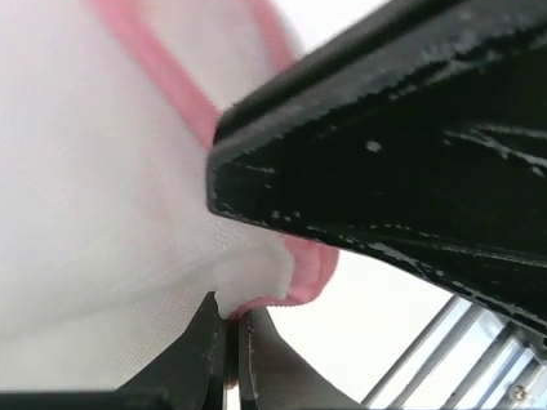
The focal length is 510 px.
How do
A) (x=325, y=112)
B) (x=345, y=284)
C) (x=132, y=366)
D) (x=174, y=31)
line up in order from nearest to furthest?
(x=325, y=112)
(x=132, y=366)
(x=174, y=31)
(x=345, y=284)

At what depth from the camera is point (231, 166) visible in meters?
0.076

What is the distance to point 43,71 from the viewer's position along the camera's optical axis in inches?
9.37

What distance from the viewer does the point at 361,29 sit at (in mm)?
71

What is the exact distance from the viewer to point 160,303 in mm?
245

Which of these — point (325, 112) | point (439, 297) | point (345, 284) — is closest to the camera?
point (325, 112)

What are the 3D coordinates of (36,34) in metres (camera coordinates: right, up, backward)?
(-0.114, 0.083, -0.239)

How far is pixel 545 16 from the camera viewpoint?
5.2 centimetres

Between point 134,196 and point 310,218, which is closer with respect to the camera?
point 310,218

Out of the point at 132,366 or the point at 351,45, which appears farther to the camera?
the point at 132,366

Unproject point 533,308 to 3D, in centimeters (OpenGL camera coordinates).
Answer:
(3.7, -1.5, -7.4)

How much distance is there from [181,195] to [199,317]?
0.140 metres

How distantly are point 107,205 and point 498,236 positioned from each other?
200mm

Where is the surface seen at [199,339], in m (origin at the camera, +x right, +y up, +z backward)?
(-0.015, -0.028, -0.101)

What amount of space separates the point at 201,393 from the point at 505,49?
0.059 metres

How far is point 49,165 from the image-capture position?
9.23 inches

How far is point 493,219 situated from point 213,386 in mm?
48

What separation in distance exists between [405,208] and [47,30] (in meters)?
0.227

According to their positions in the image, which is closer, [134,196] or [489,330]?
[134,196]

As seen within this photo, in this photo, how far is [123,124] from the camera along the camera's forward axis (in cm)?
24.6

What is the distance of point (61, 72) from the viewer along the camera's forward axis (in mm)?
240

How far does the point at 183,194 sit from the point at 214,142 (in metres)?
0.173

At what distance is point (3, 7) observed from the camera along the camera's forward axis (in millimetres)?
239
